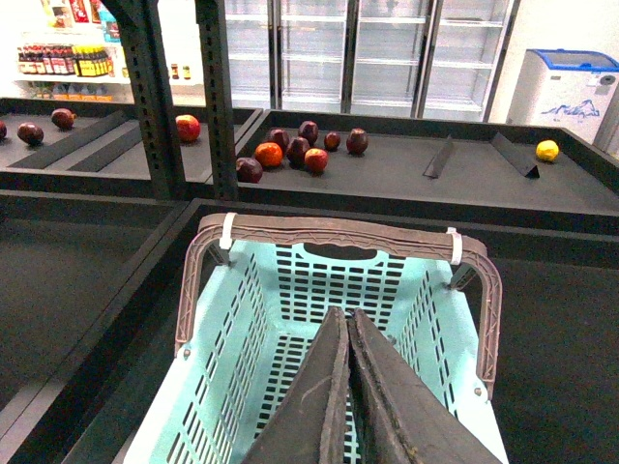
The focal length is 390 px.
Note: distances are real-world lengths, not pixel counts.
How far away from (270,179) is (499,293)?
2.955ft

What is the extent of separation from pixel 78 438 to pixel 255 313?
26.1 centimetres

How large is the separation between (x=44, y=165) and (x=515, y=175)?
1.512 m

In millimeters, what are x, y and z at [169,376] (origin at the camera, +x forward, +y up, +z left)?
(344, -125, 125)

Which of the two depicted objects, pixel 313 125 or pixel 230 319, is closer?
pixel 230 319

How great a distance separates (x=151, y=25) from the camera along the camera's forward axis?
740mm

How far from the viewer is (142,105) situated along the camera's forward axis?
78.7cm

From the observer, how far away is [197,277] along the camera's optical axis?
36.3 cm

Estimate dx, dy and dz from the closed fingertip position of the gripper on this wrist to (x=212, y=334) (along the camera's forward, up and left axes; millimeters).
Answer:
(305, -83, 111)

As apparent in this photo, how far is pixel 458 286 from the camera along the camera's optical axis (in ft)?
1.415

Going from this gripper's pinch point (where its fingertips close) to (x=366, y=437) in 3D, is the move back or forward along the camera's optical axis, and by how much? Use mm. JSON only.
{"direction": "back", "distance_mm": 23}

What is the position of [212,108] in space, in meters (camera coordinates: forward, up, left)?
(0.766, 0.254, 0.193)

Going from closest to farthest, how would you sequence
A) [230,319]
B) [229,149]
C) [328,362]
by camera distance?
[328,362], [230,319], [229,149]

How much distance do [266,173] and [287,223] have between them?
0.868 metres

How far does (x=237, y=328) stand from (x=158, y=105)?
550 mm

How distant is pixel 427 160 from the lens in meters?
1.315

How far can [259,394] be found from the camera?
52.9 cm

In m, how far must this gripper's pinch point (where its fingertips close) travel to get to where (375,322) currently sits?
0.533

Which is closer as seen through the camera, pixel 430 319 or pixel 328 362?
pixel 328 362

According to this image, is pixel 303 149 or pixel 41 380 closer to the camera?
pixel 41 380

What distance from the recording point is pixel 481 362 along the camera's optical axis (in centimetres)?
33.0

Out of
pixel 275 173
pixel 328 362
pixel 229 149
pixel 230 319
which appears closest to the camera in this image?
pixel 328 362

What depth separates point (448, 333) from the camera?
41.4 cm

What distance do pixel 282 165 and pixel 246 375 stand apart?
85.0cm

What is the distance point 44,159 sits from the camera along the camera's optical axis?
123.2 centimetres

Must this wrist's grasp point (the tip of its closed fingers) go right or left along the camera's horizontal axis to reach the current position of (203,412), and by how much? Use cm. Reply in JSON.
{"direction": "left", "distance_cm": 11.3}

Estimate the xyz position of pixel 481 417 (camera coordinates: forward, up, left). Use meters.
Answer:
(0.317, -0.150, -0.143)
